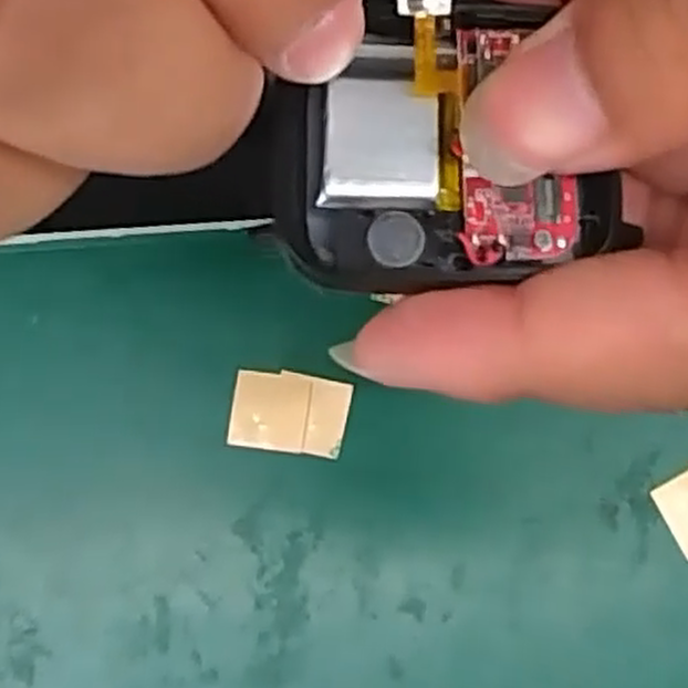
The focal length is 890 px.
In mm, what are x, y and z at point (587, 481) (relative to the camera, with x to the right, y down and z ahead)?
(49, 28, 174)

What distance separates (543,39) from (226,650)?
0.130 meters

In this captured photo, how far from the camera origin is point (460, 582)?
6.88 inches

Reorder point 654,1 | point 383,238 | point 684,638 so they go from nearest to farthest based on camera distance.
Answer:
1. point 654,1
2. point 383,238
3. point 684,638

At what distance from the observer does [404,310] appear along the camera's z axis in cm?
10.9

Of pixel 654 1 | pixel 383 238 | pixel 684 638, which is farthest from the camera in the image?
pixel 684 638

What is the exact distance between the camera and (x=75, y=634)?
0.595 ft

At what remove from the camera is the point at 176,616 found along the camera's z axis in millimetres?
179

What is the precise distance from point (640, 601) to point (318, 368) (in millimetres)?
79

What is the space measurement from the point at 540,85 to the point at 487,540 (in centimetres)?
10.1

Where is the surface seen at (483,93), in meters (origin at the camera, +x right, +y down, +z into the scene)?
(0.017, -0.031, 0.108)

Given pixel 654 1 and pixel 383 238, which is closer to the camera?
pixel 654 1

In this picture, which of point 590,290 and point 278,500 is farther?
point 278,500

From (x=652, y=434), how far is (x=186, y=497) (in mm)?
94

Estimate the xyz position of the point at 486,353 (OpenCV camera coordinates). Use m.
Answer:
(0.016, 0.001, 0.101)

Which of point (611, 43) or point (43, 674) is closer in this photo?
point (611, 43)

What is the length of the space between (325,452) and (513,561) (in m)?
0.043

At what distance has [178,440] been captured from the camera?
185 mm

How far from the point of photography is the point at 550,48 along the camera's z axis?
102mm

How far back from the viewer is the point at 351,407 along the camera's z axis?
182 millimetres

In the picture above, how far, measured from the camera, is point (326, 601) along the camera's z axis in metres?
0.177

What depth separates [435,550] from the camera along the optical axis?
6.94 inches

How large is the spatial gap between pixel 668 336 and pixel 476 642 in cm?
10.2
